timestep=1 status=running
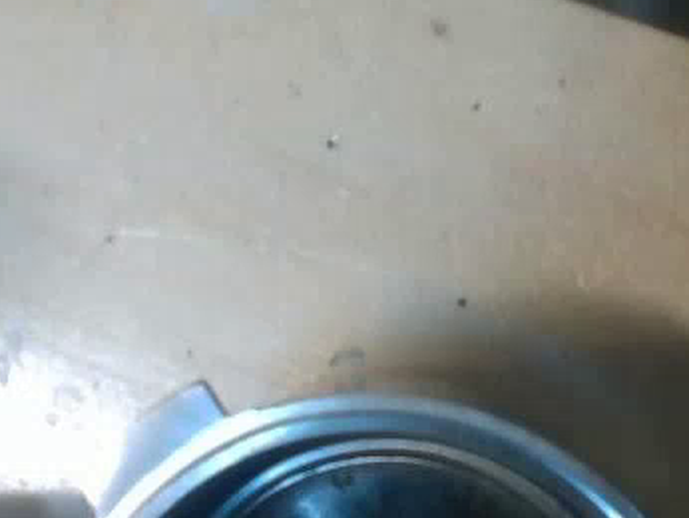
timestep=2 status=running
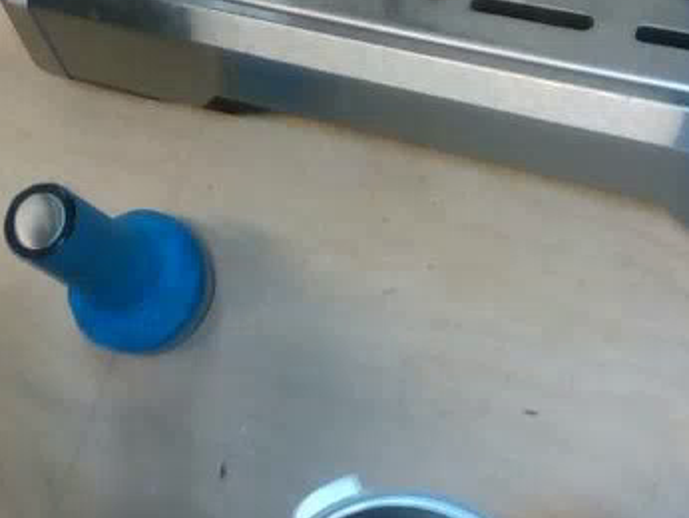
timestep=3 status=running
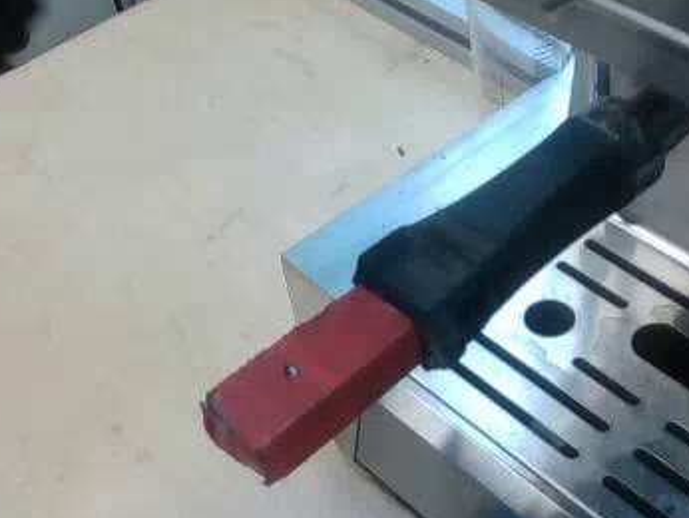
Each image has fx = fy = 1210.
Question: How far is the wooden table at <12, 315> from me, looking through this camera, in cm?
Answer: about 57.3 cm

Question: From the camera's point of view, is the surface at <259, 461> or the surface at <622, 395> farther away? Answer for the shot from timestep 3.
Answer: the surface at <622, 395>

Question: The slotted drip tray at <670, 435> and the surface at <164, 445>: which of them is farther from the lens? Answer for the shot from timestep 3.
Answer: the surface at <164, 445>

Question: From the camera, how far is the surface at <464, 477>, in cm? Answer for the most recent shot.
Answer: about 41.3 cm

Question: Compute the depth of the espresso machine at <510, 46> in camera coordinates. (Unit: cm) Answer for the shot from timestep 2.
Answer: about 35.1 cm

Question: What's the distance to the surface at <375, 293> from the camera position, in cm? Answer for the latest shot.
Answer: about 27.8 cm

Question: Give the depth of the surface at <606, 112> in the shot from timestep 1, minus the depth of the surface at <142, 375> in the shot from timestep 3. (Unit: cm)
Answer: -39.8 cm

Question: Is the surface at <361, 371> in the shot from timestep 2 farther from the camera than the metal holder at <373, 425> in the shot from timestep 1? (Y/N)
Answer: Y

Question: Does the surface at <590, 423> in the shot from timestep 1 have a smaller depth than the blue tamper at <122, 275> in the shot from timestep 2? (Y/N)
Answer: Y

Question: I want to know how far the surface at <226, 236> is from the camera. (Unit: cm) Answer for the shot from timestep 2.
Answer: about 42.7 cm

